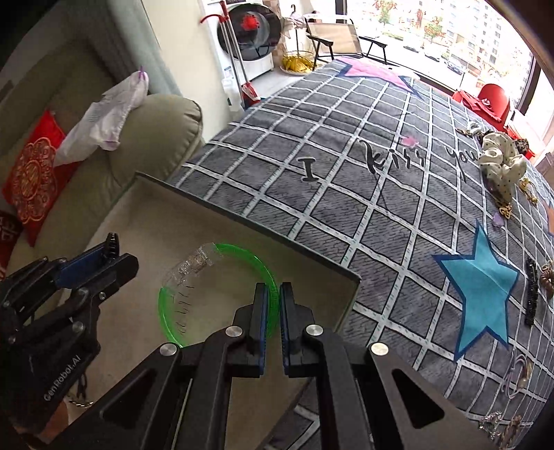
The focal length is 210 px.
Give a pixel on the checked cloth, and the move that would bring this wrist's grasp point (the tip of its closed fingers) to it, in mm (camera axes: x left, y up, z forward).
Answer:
(364,194), offset (-76, 72, 34)

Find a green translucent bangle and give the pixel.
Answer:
(208, 287)

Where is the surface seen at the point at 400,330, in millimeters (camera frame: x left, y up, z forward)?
(-87, -63, 114)

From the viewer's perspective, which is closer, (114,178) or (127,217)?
(127,217)

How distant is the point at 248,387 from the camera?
107mm

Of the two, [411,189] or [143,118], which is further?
[143,118]

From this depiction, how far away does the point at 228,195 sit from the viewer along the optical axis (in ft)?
0.59

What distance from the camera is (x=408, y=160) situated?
0.18m

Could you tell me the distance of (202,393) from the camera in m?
0.05

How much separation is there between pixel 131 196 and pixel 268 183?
132 millimetres

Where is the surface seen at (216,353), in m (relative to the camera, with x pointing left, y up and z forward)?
(0.019, -0.041, 0.065)

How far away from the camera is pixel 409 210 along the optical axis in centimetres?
15.1

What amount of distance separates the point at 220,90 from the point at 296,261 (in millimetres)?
1161

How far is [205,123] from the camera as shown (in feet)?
3.13

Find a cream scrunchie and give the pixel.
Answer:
(502,163)

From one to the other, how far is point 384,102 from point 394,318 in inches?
11.09

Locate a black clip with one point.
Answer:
[532, 291]

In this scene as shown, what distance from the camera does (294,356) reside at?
69 millimetres

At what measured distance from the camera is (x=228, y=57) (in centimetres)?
100.7

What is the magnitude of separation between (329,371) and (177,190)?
0.16 m

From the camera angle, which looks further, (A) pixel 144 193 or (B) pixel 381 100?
(B) pixel 381 100

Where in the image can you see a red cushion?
[35,173]

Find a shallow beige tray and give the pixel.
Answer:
[222, 225]
